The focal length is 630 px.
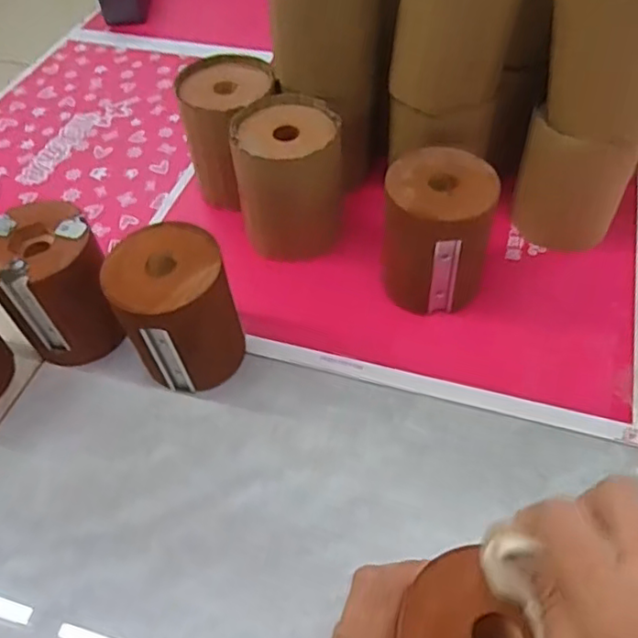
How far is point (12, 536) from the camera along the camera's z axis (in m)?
0.399

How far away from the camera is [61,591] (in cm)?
37.7

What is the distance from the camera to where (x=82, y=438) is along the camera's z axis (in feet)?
1.452

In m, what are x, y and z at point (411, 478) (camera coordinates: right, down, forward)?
(0.061, 0.105, 0.416)

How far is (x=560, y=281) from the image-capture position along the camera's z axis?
0.516 m

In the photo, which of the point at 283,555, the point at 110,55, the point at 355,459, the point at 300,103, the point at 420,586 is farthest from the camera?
the point at 110,55

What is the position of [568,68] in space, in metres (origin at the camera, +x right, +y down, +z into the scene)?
(0.170, -0.170, 0.427)

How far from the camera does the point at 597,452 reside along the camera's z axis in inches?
16.54

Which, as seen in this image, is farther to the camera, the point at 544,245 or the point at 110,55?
the point at 110,55

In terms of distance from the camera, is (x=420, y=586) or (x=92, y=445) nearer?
(x=420, y=586)

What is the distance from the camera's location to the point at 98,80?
753 mm

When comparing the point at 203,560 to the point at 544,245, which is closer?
the point at 203,560

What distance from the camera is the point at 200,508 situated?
1.337 ft

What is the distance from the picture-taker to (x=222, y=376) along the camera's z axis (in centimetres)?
46.1

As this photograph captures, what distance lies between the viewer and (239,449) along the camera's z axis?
0.433m

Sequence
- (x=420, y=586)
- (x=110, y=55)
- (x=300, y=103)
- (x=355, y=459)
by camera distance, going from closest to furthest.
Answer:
(x=420, y=586) → (x=355, y=459) → (x=300, y=103) → (x=110, y=55)

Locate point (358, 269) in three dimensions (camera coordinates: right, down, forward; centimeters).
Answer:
(3.3, -4.1, 52.2)

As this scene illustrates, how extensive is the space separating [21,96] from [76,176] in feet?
0.612

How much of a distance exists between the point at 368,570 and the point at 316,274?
265mm

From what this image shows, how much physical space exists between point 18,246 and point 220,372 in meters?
0.166

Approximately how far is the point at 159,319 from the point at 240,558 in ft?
0.513

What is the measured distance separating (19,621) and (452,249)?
36.1 centimetres

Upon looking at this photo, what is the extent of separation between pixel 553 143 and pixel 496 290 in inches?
4.72
